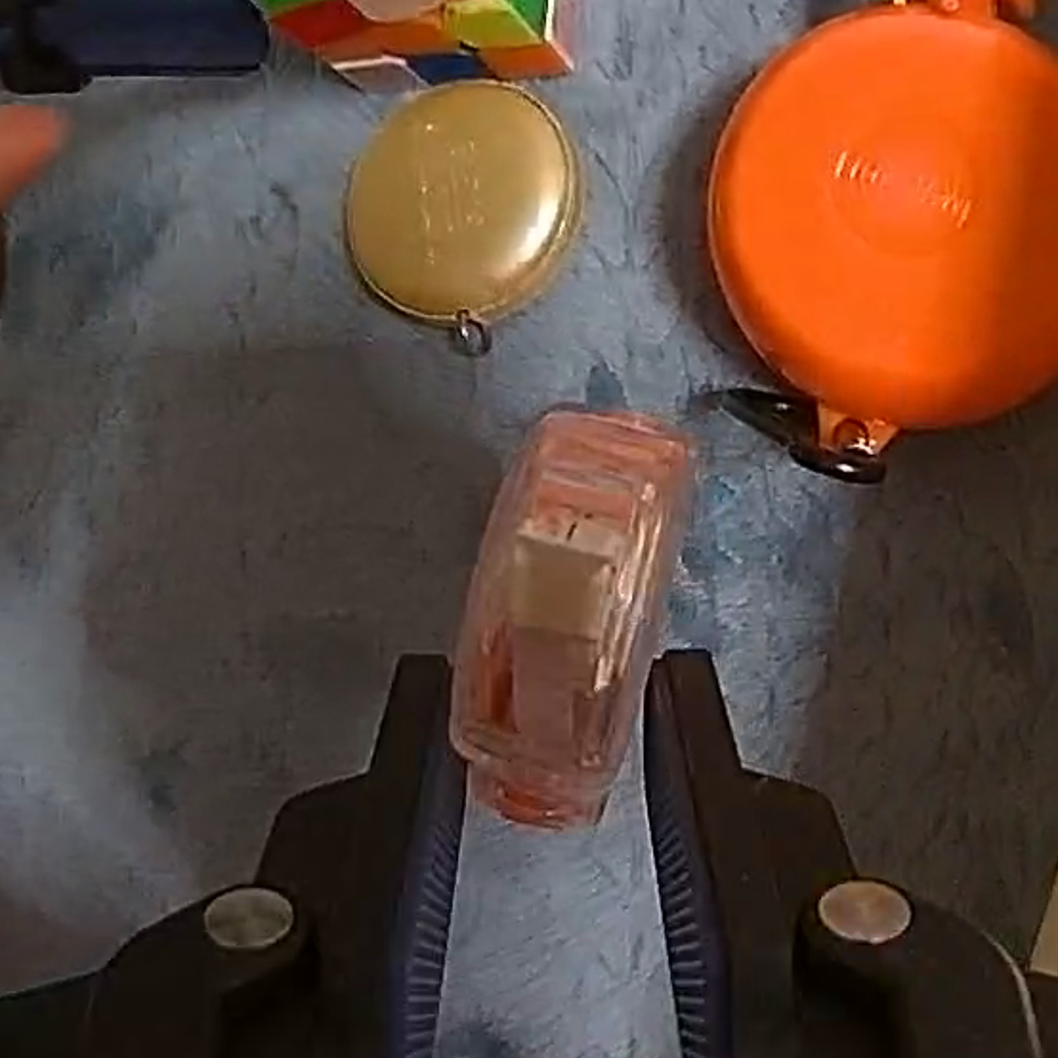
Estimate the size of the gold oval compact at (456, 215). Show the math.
Real size ≈ 5.3 cm
Endpoints: (388, 303), (542, 105)
Size in pixels = √((542 − 388)² + (303 − 105)²) = 251 px
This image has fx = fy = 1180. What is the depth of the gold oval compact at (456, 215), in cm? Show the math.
Depth = focal length × real size ÷ size in pixels = 1180 × 5.3 ÷ 251 = 24.9 cm
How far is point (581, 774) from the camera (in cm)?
11.5
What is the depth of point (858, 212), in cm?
19.2
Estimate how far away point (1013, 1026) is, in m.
0.063
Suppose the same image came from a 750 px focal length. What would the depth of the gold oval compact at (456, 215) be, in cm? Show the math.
Depth = focal length × real size ÷ size in pixels = 750 × 5.3 ÷ 251 = 15.8 cm
